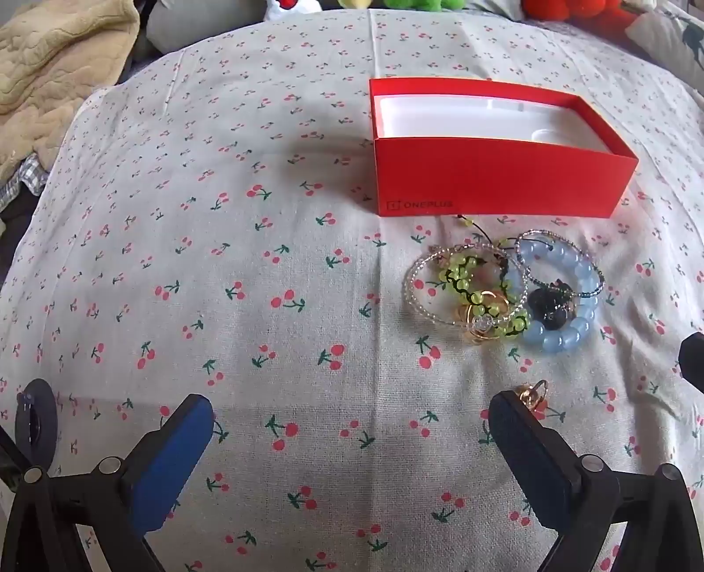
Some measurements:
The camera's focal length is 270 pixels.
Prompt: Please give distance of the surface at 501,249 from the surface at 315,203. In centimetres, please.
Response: About 11.8 cm

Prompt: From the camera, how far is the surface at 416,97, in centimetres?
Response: About 20.6 cm

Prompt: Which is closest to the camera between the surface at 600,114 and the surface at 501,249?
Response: The surface at 501,249

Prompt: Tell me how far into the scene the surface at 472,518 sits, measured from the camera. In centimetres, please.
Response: About 10.2 cm

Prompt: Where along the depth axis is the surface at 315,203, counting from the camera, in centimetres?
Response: About 20.1 cm

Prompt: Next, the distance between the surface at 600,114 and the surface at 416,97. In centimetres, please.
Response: About 26.6 cm

